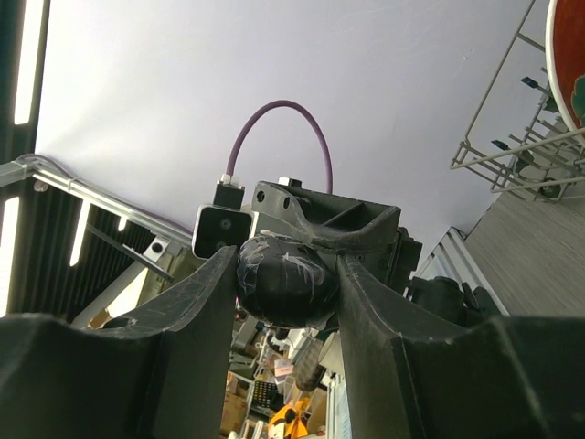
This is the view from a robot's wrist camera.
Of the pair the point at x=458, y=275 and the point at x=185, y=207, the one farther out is the point at x=185, y=207.
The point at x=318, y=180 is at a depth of 762 millimetres.
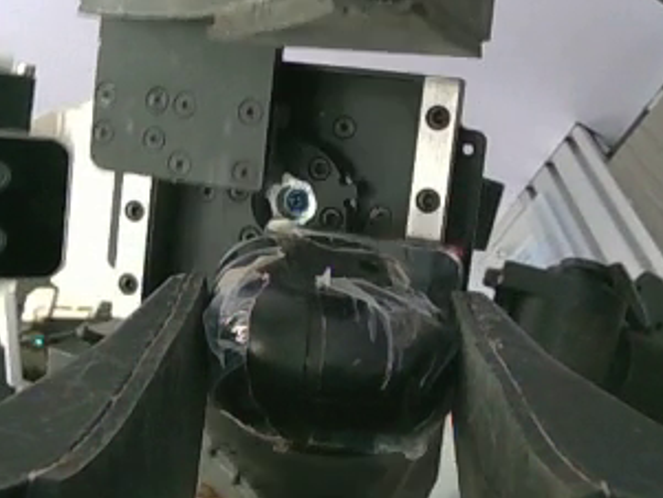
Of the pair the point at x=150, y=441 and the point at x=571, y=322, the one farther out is the point at x=571, y=322.
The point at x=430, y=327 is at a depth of 133 millimetres.
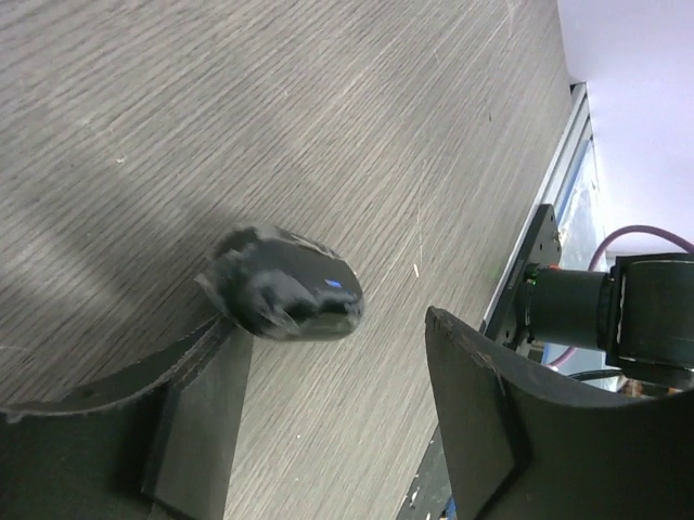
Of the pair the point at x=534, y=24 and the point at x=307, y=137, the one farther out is the point at x=534, y=24.
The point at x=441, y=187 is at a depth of 259 millimetres.
